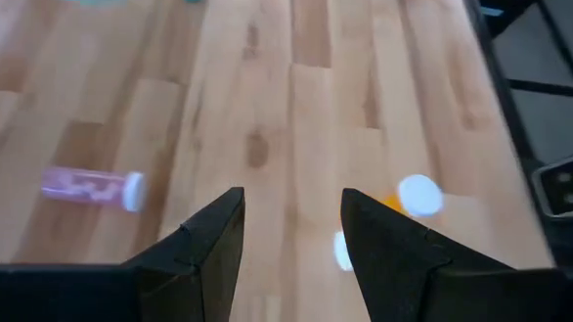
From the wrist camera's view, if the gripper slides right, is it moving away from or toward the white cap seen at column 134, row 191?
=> away from
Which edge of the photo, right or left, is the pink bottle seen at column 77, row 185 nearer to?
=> left
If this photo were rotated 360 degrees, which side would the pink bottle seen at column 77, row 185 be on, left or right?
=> left
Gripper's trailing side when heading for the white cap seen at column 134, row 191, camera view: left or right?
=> right
